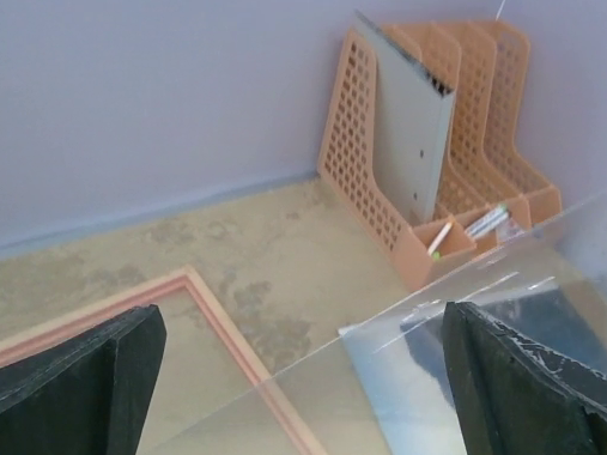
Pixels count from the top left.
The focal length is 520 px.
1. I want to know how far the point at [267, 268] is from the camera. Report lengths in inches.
It's about 30.4 in away.
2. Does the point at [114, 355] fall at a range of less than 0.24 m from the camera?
yes
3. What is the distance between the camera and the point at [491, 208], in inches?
Maybe 31.6 in.
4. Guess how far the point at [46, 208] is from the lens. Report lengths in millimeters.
Somewhere near 739 mm.
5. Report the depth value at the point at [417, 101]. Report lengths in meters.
Roughly 0.659 m.
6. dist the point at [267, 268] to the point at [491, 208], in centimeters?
36.5 cm
